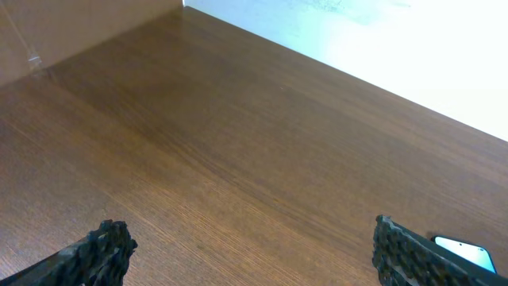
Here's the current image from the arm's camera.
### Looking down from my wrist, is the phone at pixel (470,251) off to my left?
No.

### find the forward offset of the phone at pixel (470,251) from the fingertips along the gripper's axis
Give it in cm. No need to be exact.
18 cm.

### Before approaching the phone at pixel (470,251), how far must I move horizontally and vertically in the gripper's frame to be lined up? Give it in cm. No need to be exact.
Right by 29 cm, then down by 21 cm.

